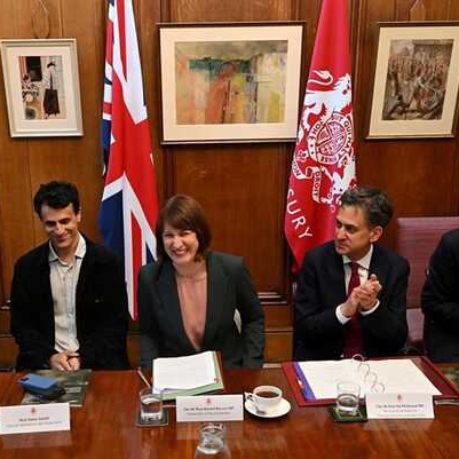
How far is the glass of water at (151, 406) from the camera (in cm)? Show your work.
Edges: (150, 388), (150, 424)
Real size: about 9.5 cm
Size in the image = 424 - 388 = 36 px
Focal length: about 550 px
Depth = focal length * real size / size in the image = 550 * 9.5 / 36 = 145.1 cm
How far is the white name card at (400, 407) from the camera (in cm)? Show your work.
Edges: (365, 405), (434, 405)
Real size: about 18.4 cm
Size in the image = 434 - 365 = 69 px
Depth = focal length * real size / size in the image = 550 * 18.4 / 69 = 146.7 cm
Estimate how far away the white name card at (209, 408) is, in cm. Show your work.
Edges: (175, 409), (243, 407)
Real size: about 18.0 cm
Size in the image = sqrt((243 - 175)^2 + (409 - 407)^2) = 68 px
Depth = focal length * real size / size in the image = 550 * 18.0 / 68 = 145.6 cm
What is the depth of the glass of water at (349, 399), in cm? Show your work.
Edges: (350, 381), (350, 416)
Real size: about 9.4 cm
Size in the image = 416 - 381 = 35 px
Depth = focal length * real size / size in the image = 550 * 9.4 / 35 = 147.7 cm
